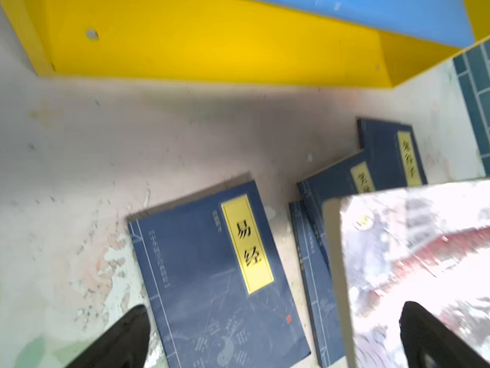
From the hand camera's perspective, the cover at column 228, row 324 is offset from the gripper centerline by 0.15 metres down.
The forward distance from the fingertips along the gripper's pointing direction to the cover at column 228, row 324 is 0.09 metres.
From the hand's current position, the cover at column 228, row 324 is to the left.
